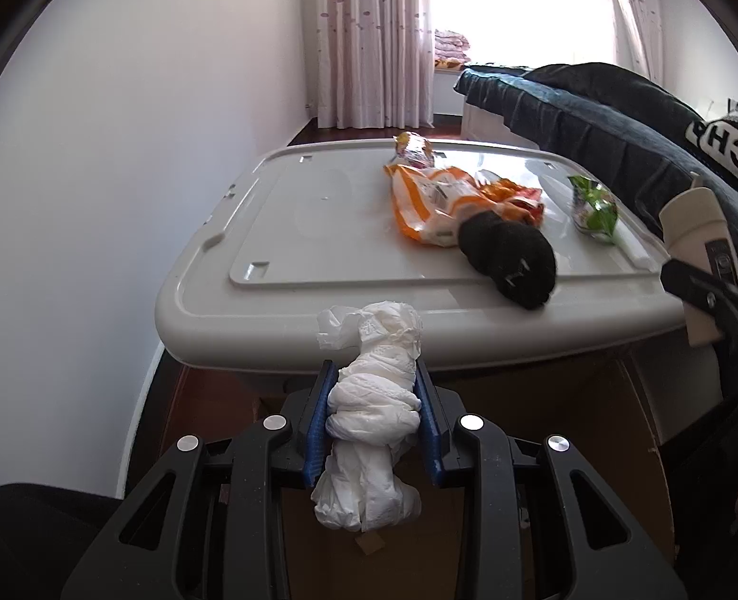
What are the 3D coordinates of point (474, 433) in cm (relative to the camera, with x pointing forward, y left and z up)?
(7.1, -2.9, -3.7)

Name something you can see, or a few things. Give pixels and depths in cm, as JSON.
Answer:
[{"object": "crumpled white tissue", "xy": [373, 418], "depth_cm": 8.1}]

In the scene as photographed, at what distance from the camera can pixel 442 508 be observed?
1.198 feet

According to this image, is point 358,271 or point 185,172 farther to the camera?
point 185,172

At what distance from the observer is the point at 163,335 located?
0.655 feet

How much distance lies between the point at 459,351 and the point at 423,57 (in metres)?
2.072

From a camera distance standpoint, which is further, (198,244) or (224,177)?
(224,177)

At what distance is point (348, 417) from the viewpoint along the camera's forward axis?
8.2 centimetres

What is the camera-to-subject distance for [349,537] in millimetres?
340

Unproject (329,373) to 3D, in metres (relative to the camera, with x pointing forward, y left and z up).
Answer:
(0.102, 0.014, -0.027)

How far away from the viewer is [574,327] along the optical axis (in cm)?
18.8

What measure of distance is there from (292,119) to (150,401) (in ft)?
5.066

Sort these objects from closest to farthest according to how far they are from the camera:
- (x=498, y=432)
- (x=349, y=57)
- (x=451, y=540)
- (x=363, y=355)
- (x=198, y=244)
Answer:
(x=498, y=432)
(x=363, y=355)
(x=198, y=244)
(x=451, y=540)
(x=349, y=57)

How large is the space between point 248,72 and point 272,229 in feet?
3.253

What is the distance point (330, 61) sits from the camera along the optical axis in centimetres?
143.7

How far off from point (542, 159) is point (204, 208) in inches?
32.73

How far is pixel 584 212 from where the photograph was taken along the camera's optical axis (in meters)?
0.264

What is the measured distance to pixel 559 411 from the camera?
0.319 metres
